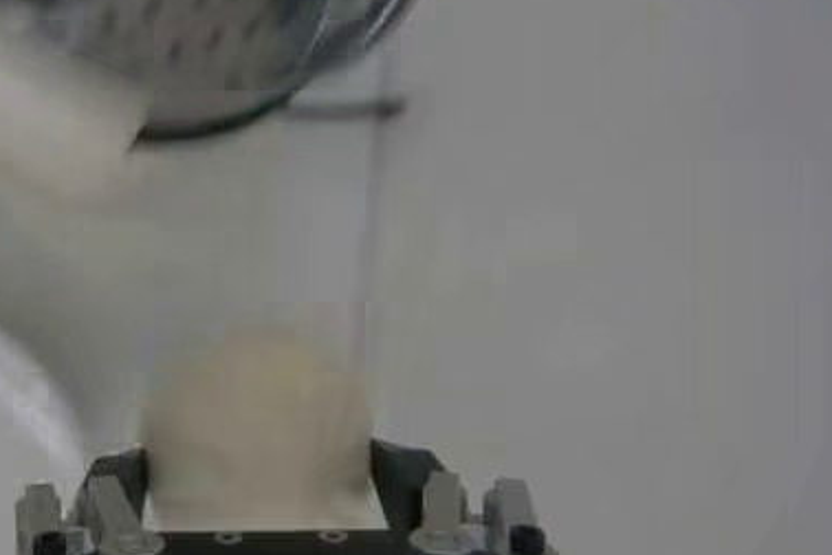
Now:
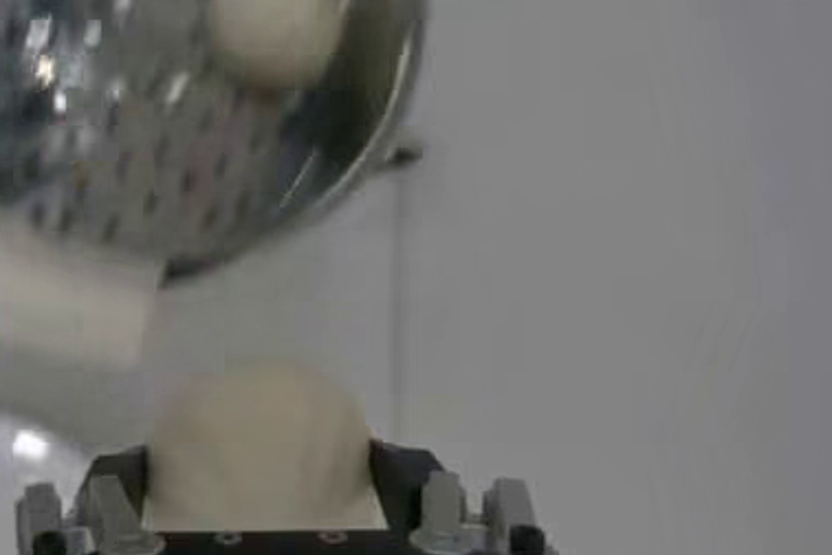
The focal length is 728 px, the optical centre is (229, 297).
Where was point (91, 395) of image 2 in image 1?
[39, 295]
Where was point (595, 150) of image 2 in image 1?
[565, 142]
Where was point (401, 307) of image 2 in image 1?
[367, 261]
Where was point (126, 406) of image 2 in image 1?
[75, 314]
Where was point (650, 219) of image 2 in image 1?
[610, 217]
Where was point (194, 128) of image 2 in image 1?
out of view
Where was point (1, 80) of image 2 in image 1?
out of view
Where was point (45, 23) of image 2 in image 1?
out of view
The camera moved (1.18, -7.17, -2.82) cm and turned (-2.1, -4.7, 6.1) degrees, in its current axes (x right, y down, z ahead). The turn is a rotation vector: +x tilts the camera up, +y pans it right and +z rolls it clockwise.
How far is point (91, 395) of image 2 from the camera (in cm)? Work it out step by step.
In image 1: (39, 295)
Lens distortion: small
With the camera's turn undone = (39, 295) rotated by (2.1, 4.7, -6.1) degrees = (101, 285)
Disparity in y = 285 - 395 = -110 px
Pixels from centre = 285 - 297 = -12 px
Depth = (focal length * move down - pixels from centre * move ahead) / disparity = (728 * (-7.17) - (-12) * (-2.82)) / (-110) = (-5219.76 - 33.84) / (-110) = -5253.6 / (-110) = 47.8 cm
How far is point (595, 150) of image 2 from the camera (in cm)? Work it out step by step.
In image 1: (565, 142)
Lens distortion: small
With the camera's turn undone = (565, 142) rotated by (2.1, 4.7, -6.1) degrees = (623, 67)
Disparity in y = 67 - 150 = -83 px
Pixels from centre = 67 - 297 = -230 px
Depth = (focal length * move down - pixels from centre * move ahead) / disparity = (728 * (-7.17) - (-230) * (-2.82)) / (-83) = (-5219.76 - 648.6) / (-83) = -5868.36 / (-83) = 70.7 cm
